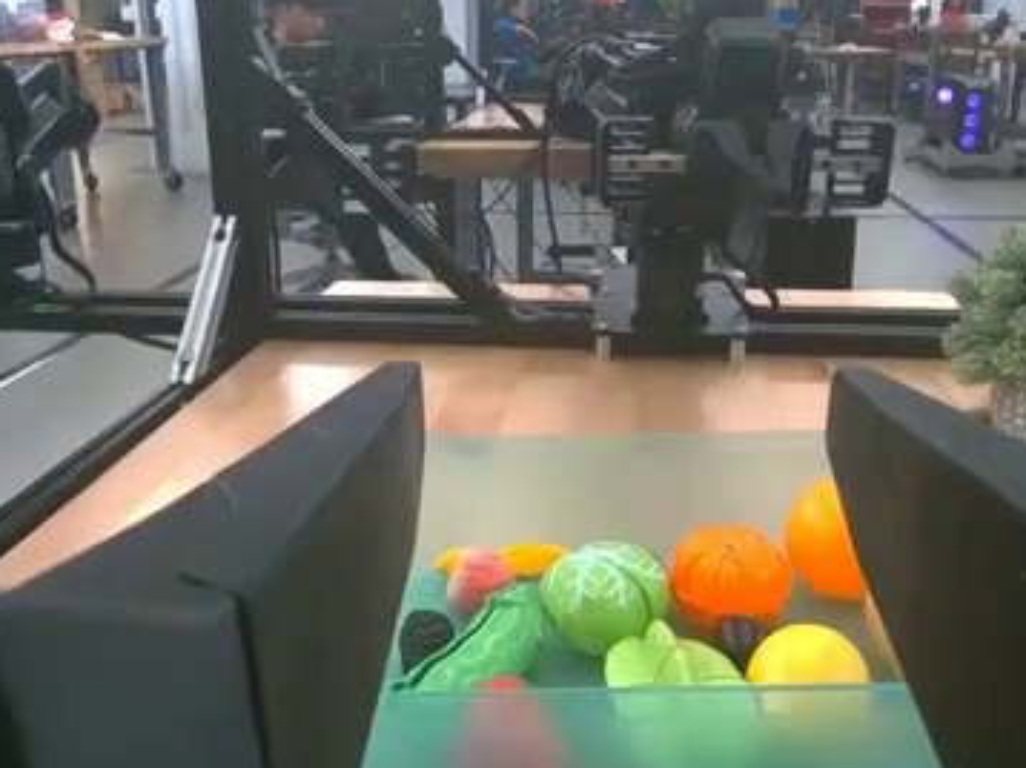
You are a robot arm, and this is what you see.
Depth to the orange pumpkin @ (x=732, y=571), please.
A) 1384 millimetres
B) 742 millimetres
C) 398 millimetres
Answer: C) 398 millimetres
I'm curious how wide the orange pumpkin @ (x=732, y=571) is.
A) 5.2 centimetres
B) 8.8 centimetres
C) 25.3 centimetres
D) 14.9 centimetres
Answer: A) 5.2 centimetres
